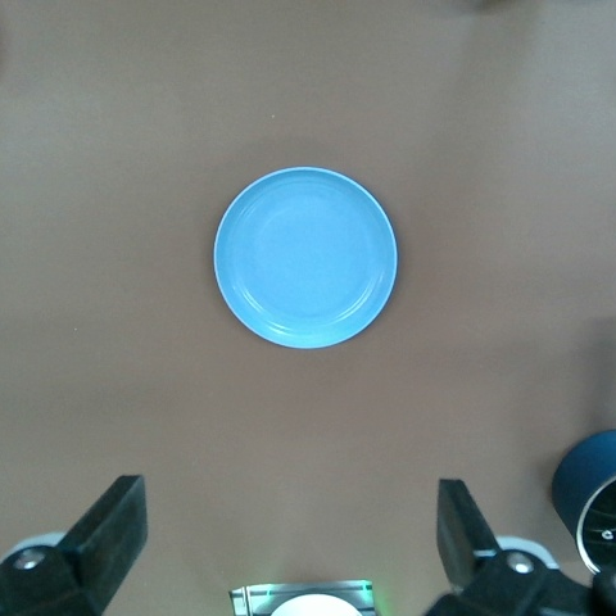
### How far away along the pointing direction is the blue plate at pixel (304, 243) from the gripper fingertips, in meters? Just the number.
0.403

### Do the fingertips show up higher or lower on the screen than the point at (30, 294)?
lower

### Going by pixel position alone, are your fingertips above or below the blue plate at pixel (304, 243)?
below

